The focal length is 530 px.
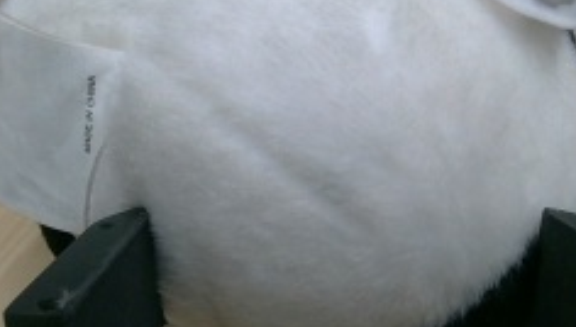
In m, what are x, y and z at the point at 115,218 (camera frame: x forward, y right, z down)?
(0.088, -0.029, 0.009)

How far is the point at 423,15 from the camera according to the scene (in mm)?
86

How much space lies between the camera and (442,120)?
0.086 meters

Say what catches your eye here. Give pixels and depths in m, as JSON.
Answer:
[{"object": "sewn-in label", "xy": [40, 120], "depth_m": 0.099}]

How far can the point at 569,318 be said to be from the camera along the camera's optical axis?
8.5 cm

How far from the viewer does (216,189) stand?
0.275 ft

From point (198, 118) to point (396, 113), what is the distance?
0.100ft

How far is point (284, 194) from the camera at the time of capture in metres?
0.081

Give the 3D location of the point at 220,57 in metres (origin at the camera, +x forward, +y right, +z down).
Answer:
(0.083, -0.010, -0.016)

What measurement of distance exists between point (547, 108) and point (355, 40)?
39 millimetres

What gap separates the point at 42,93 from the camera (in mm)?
97

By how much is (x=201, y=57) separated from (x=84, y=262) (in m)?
0.035

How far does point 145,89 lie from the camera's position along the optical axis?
8.6 centimetres

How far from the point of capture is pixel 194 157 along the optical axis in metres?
0.084
